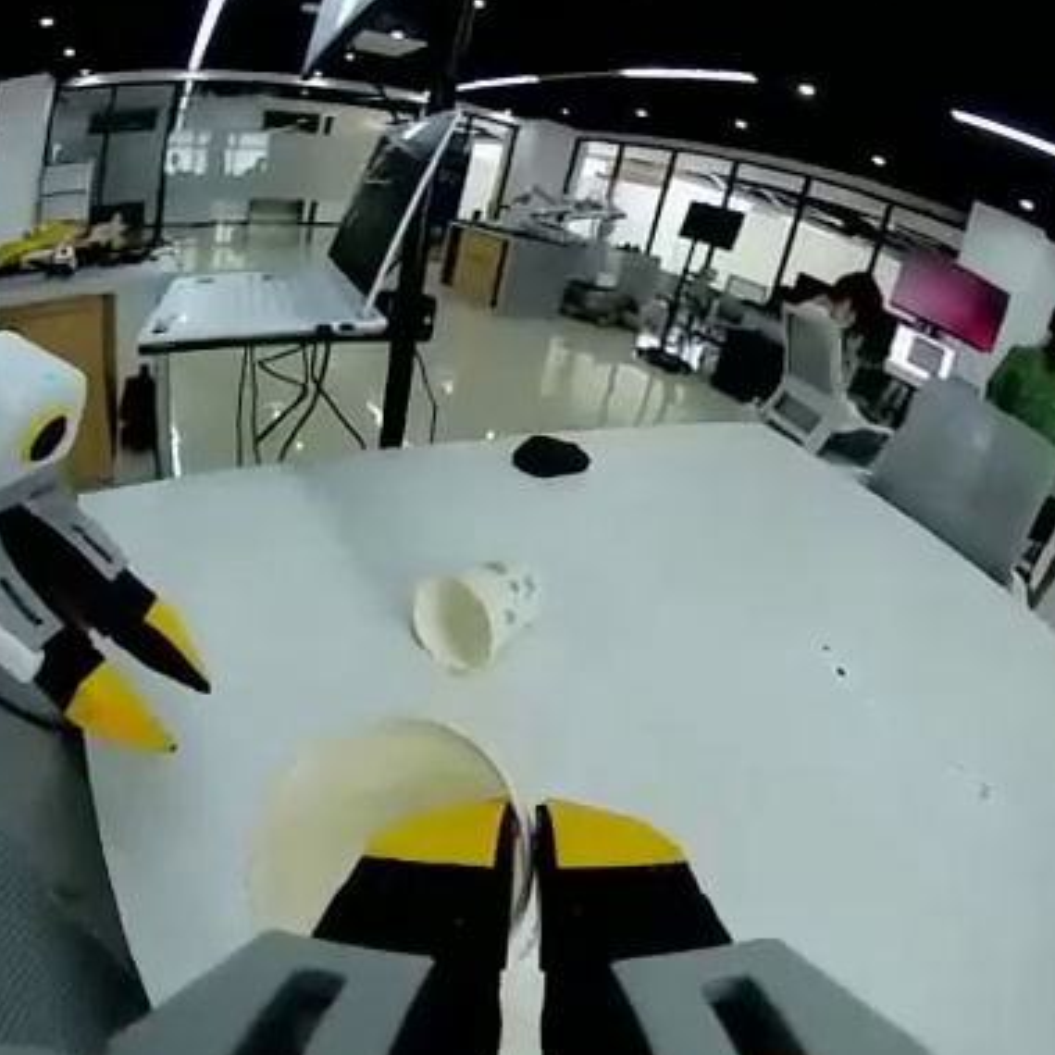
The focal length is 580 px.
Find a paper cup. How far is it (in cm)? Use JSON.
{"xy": [473, 612], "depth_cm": 39.4}
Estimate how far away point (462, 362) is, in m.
3.50
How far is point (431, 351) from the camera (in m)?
3.60
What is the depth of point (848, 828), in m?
0.34
